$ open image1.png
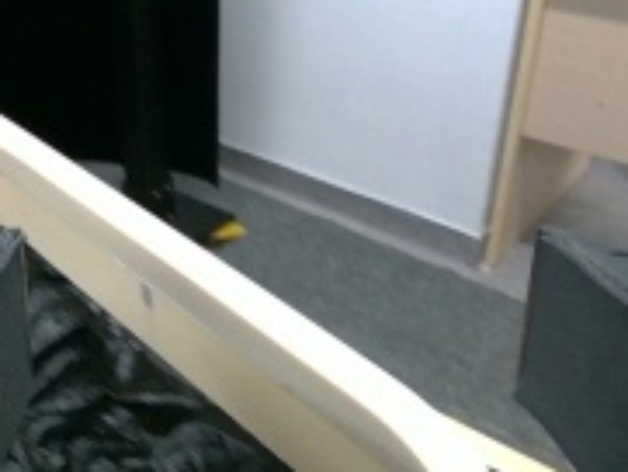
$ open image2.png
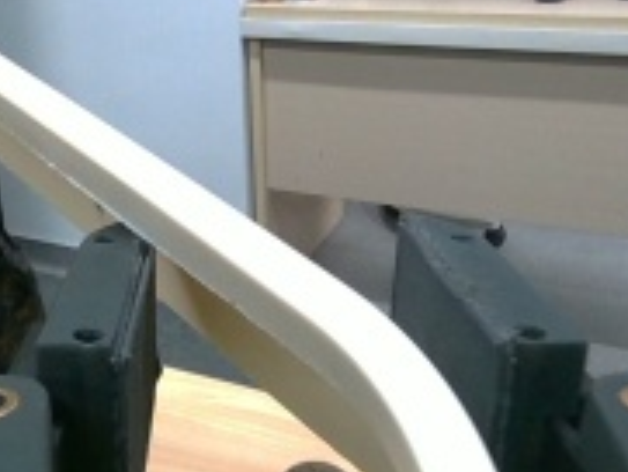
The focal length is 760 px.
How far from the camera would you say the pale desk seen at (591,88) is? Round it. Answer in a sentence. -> It's 1.4 meters away.
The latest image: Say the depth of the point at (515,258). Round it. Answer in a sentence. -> It's 2.1 meters away.
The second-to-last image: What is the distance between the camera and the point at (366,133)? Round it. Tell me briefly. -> Estimated at 1.7 meters.
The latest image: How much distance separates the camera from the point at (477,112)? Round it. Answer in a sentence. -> I'd estimate 1.5 meters.
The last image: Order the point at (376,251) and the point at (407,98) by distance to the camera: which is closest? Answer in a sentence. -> The point at (407,98) is nearer the lens.
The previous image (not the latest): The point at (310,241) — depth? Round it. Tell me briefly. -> 1.8 meters or so.
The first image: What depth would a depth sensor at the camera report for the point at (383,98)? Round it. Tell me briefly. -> Around 1.7 meters.
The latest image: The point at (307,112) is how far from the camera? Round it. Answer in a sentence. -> It's 1.6 meters away.
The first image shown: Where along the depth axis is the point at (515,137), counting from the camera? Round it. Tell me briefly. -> Looks like 1.6 meters.
